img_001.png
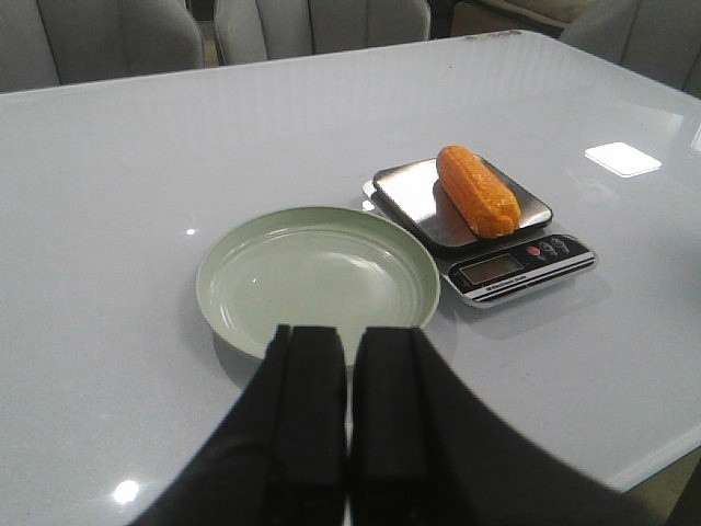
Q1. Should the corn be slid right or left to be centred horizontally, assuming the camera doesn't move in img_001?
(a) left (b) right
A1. a

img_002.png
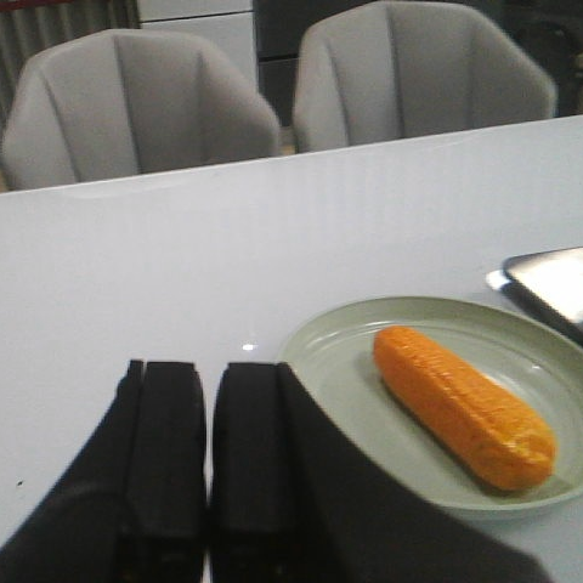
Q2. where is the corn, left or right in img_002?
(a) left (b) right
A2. b

